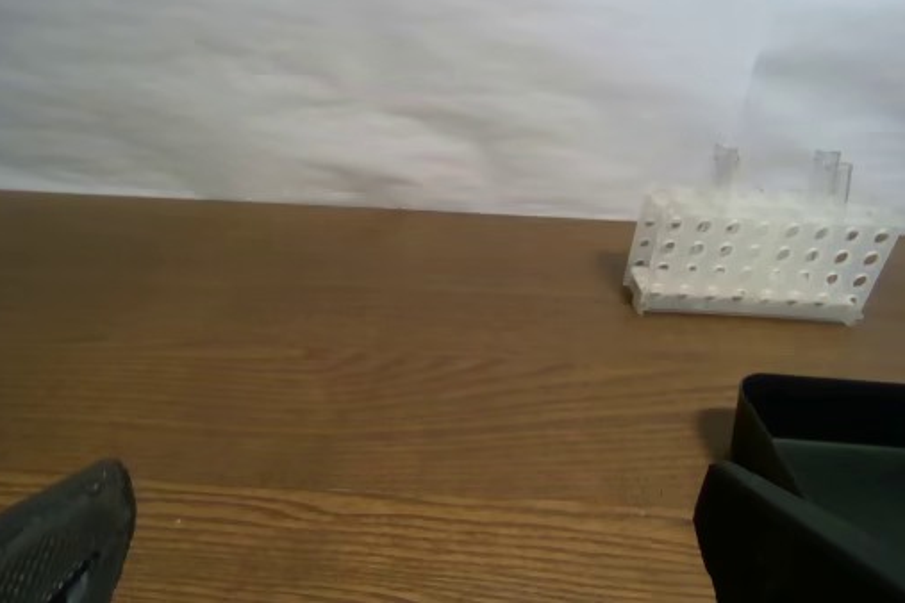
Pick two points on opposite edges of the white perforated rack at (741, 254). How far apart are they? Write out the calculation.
Real size ~ 18.8 cm
Edge pixels: (638, 227), (895, 241)
Size in the image = sqrt((895 - 638)**2 + (241 - 227)**2) = 257 px
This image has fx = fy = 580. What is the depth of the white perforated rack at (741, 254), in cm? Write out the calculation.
Depth = focal length * real size / size in the image = 580 * 18.8 / 257 = 42.4 cm
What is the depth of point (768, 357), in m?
0.422
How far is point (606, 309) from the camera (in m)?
0.472
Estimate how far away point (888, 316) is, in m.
0.477
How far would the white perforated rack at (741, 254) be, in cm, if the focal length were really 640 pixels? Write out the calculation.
Depth = focal length * real size / size in the image = 640 * 18.8 / 257 = 46.8 cm
